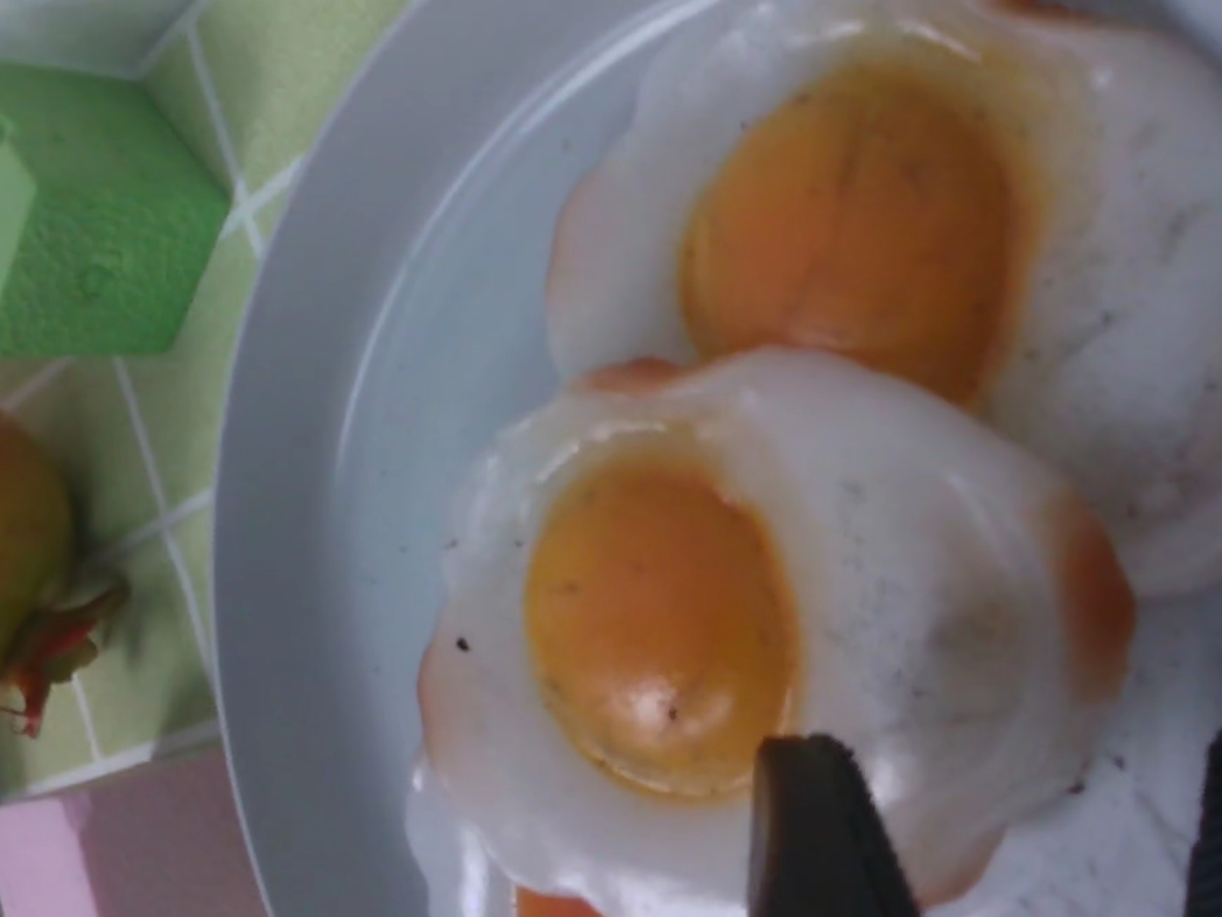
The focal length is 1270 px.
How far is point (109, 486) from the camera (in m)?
0.258
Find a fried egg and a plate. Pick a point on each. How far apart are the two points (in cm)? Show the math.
Fried egg: pixel (764, 555), depth ≈ 13.8 cm
Plate: pixel (391, 366), depth ≈ 19.4 cm
Offset across the image ≈ 5.4 cm
Depth offset = 19.4 − 13.8 = 5.6 cm
Distance = √(offset across the image² + depth offset²) = √(5.4² + 5.6²) = 7.8 cm
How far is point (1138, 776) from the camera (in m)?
0.130
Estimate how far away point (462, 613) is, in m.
0.168
